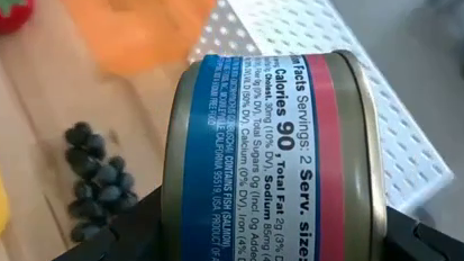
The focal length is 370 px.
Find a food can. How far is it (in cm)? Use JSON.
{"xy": [274, 210], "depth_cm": 7.2}
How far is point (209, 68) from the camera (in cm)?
9.1
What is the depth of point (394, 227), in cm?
7.3
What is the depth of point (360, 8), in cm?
234.1
